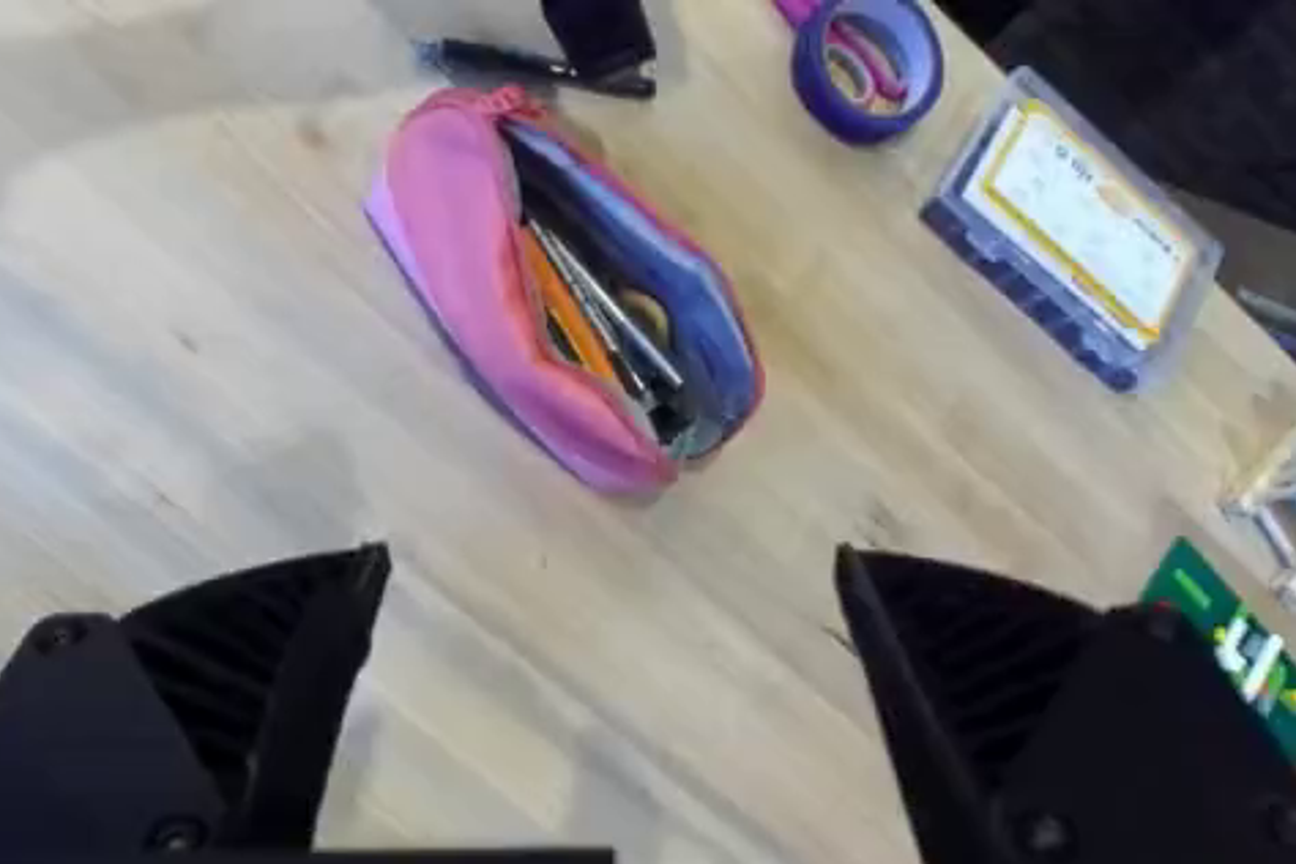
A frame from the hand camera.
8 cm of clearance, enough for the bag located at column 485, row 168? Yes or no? No
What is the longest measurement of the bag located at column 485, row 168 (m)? 0.224 m
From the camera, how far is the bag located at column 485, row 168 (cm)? 45.3 cm
